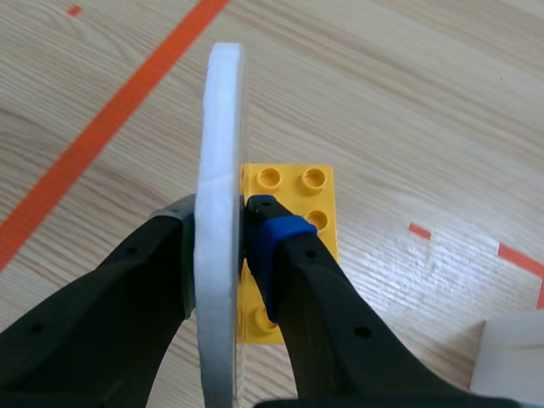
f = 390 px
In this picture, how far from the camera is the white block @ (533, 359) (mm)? 192
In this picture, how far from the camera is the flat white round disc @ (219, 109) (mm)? 85
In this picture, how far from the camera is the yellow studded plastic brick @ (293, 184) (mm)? 169
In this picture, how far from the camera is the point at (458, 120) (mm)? 301
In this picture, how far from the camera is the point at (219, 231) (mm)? 79
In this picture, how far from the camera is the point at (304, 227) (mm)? 100
